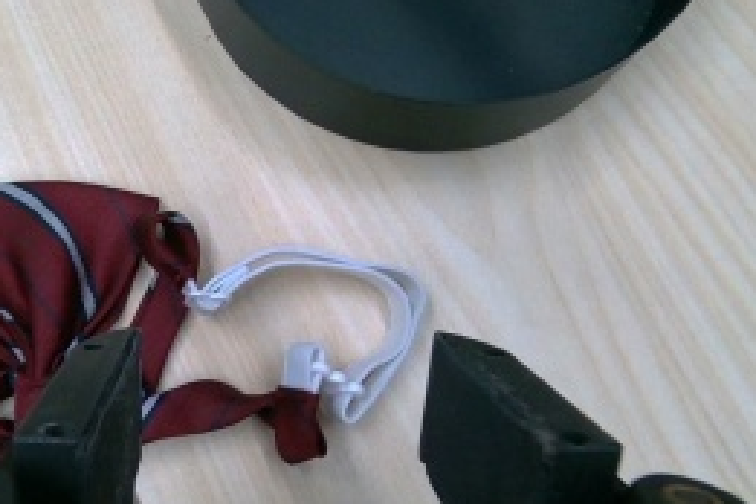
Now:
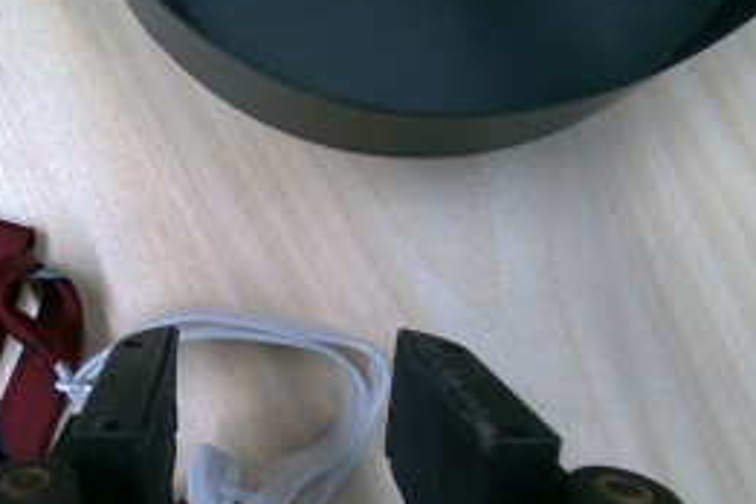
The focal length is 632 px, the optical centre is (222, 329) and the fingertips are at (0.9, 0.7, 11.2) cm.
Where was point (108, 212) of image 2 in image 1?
[212, 190]
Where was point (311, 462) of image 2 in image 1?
[374, 353]
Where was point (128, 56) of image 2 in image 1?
[227, 85]
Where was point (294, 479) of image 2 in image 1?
[363, 365]
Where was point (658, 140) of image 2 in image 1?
[598, 141]
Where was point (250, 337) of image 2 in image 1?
[320, 264]
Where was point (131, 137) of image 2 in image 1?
[229, 138]
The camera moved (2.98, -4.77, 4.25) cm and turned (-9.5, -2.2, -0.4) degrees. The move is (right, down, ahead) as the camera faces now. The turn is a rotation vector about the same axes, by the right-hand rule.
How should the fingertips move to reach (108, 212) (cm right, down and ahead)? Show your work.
Match in image 1: (212, 190)
Lens distortion: small
Corrected for the turn = (212, 190) rotated by (9.5, 2.2, 0.4) degrees = (238, 75)
Disparity in y = 75 − 212 = -137 px
Pixels from centre = 75 − 329 = -254 px
Depth = (focal length × move down − pixels from centre × move ahead) / disparity = (632 × (-4.77) − (-254) × 4.25) / (-137) = (-3014.64 − (-1079.5)) / (-137) = -1935.14 / (-137) = 14.1 cm
Right of the camera = (x − centre x) × depth / focal length = (108 − 222) × 14.1 / 632 = -2.5 cm
Down from the camera = (y − centre y) × depth / focal length = (212 − 329) × 14.1 / 632 = -2.6 cm
Offset = (right, down, depth) − fingertips = (-2.5, -2.6, 14.1) − (0.9, 0.7, 11.2) = (-3.4, -3.3, 2.9) cm
Between the fingers? no
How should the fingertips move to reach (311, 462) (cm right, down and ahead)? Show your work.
Match in image 1: (374, 353)
Lens distortion: small
Corrected for the turn = (374, 353) rotated by (9.5, 2.2, 0.4) degrees = (401, 249)
Disparity in y = 249 − 462 = -213 px
Pixels from centre = 249 − 329 = -80 px
Depth = (focal length × move down − pixels from centre × move ahead) / disparity = (632 × (-4.77) − (-80) × 4.25) / (-213) = (-3014.64 − (-340)) / (-213) = -2674.64 / (-213) = 12.6 cm
Right of the camera = (x − centre x) × depth / focal length = (311 − 222) × 12.6 / 632 = 1.8 cm
Down from the camera = (y − centre y) × depth / focal length = (462 − 329) × 12.6 / 632 = 2.7 cm
Offset = (right, down, depth) − fingertips = (1.8, 2.7, 12.6) − (0.9, 0.7, 11.2) = (0.9, 2.0, 1.4) cm
Between the fingers? no
